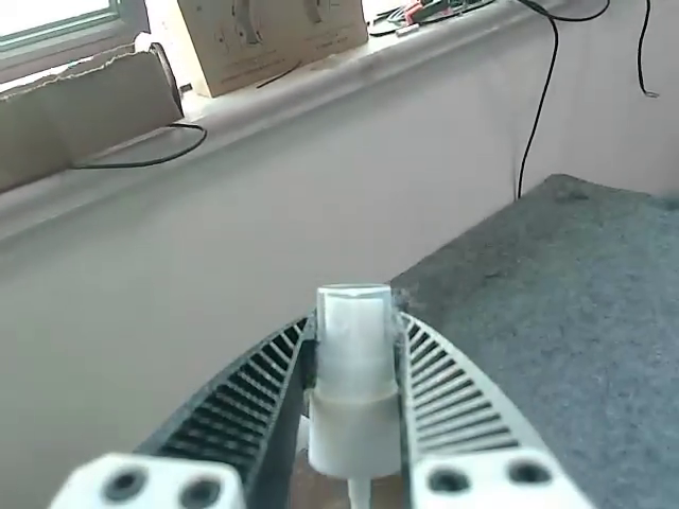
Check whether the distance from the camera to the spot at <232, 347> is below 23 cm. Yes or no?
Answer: no
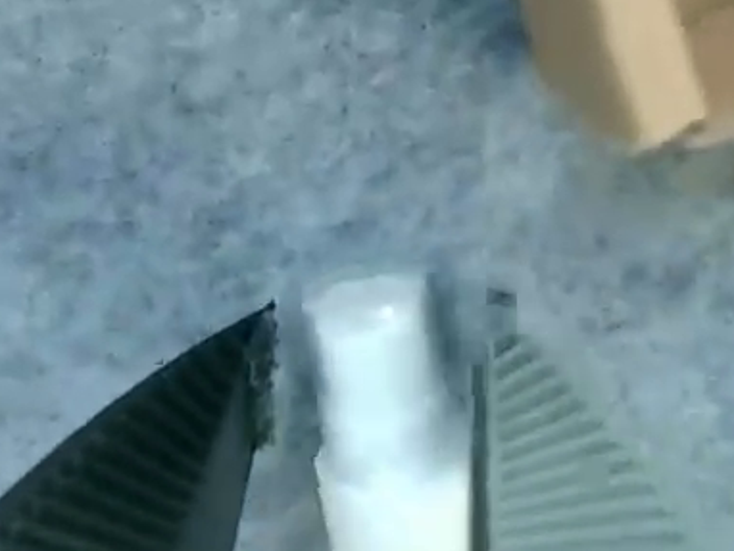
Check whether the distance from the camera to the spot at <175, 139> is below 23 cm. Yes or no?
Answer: yes
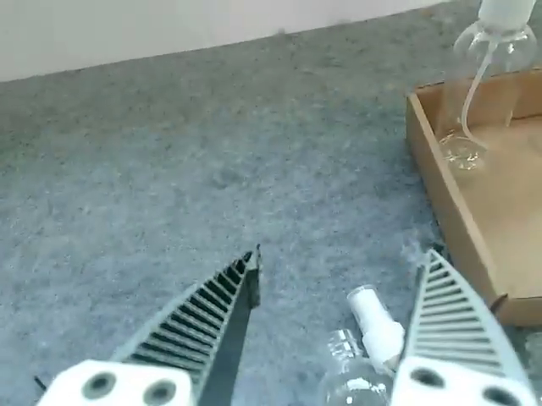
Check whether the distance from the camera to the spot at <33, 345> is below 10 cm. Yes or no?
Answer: no
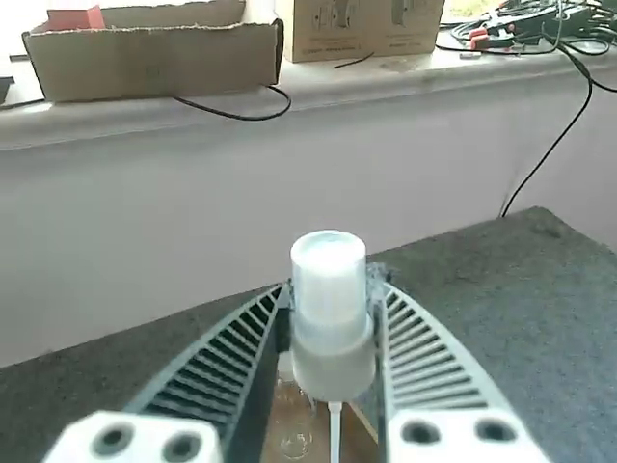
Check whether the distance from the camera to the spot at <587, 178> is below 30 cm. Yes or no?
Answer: no
